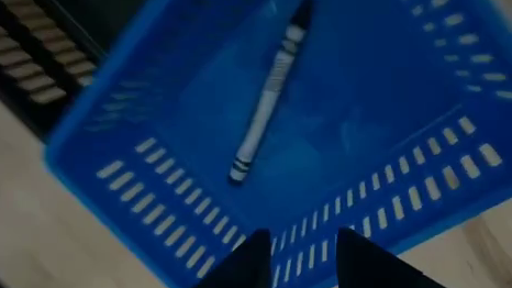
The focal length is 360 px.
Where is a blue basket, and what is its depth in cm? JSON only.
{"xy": [378, 110], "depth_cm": 15.6}
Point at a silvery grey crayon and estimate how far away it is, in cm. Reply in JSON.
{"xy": [268, 89], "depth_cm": 16.0}
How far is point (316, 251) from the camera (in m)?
0.162
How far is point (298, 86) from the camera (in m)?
0.162
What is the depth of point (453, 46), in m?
0.125
